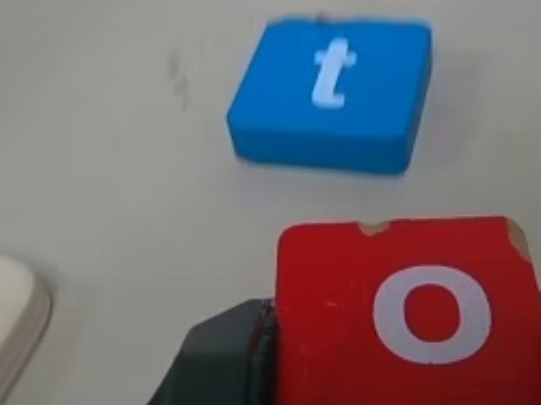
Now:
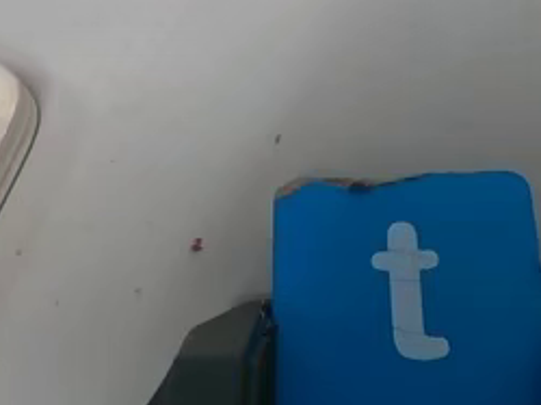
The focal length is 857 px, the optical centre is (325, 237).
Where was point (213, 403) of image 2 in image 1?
on the gripper
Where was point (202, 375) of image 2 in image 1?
on the gripper
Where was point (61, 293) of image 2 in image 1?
out of view
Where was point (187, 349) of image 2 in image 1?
on the gripper
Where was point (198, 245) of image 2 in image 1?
out of view
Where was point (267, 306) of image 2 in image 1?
on the gripper
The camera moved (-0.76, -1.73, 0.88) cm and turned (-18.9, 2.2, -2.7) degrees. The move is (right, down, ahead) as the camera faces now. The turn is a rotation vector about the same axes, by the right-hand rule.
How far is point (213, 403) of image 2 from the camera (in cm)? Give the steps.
In image 1: it moves with the camera, so can't triangulate
Depth by eye: about 7.2 cm
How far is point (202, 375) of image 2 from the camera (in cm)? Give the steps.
In image 1: it moves with the camera, so can't triangulate
Depth by eye: about 7.6 cm
